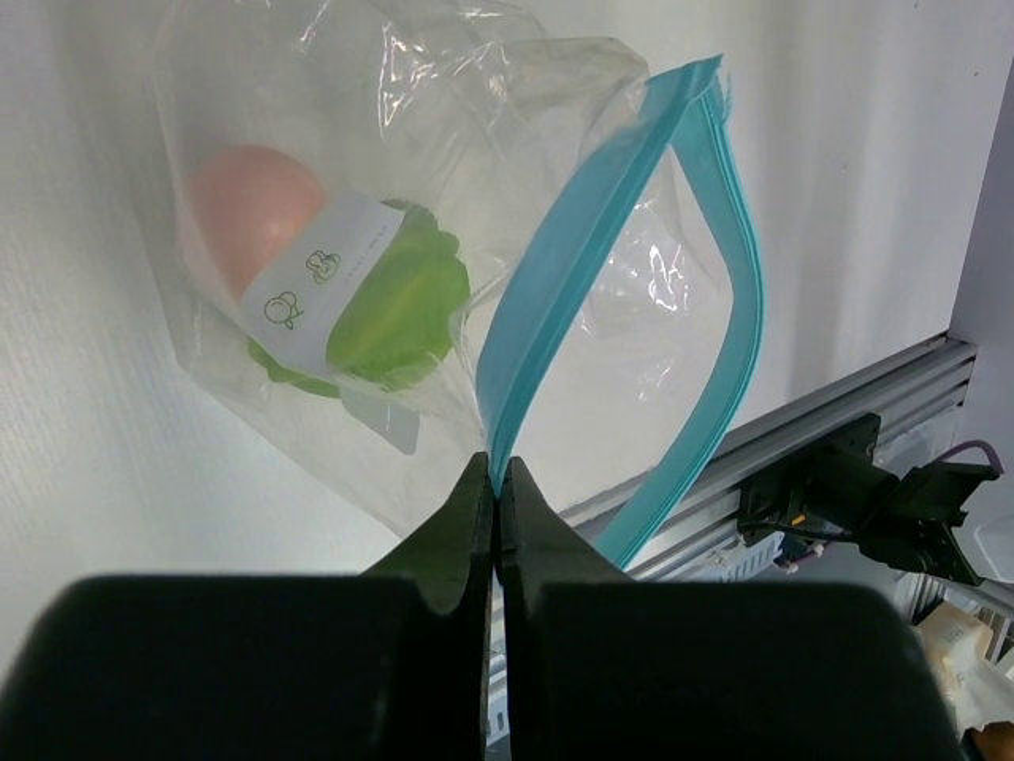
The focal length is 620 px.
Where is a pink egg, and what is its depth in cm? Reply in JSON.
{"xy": [255, 197], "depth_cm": 23.2}
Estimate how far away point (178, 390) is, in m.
0.255
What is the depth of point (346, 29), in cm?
24.5
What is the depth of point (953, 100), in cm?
50.9
